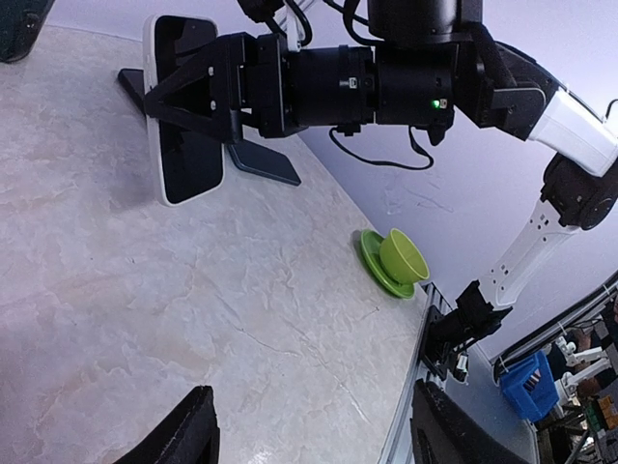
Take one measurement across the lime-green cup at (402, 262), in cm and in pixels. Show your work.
True size ≈ 9.3 cm
Edge pixels: (386, 237), (415, 281)
Size in pixels = √((415 − 386)² + (281 − 237)²) = 53 px
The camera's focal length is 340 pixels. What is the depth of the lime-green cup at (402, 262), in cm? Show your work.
Distance = focal length × true size ÷ size in pixels = 340 × 9.3 ÷ 53 = 59.7 cm
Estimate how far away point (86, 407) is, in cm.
15.8
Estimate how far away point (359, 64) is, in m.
0.196
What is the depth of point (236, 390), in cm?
25.0
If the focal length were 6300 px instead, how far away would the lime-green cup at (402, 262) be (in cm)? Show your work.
Distance = focal length × true size ÷ size in pixels = 6300 × 9.3 ÷ 53 = 1105.5 cm
